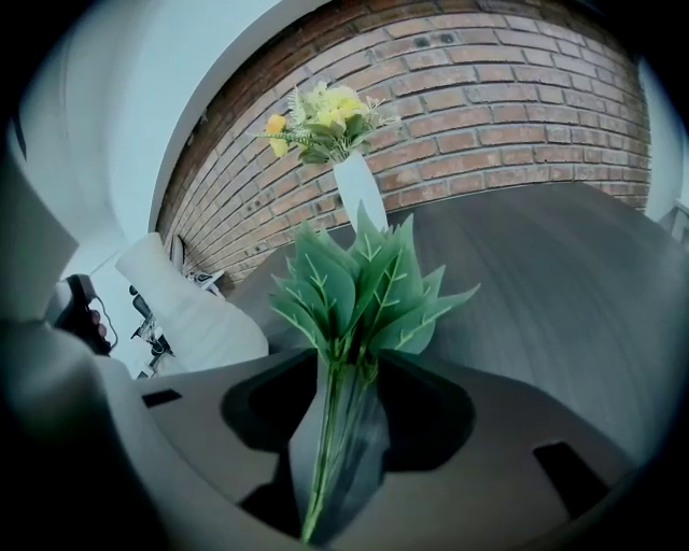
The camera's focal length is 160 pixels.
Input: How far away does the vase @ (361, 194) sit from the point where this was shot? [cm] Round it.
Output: Looks like 28 cm.
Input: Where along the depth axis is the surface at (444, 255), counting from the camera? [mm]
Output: Depth: 232 mm.
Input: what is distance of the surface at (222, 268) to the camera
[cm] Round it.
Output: That's 99 cm.
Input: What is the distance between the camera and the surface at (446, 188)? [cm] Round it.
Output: It's 39 cm away.
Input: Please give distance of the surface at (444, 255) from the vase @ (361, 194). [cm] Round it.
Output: Roughly 18 cm in a straight line.
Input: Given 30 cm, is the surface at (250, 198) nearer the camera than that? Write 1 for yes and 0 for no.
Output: 0
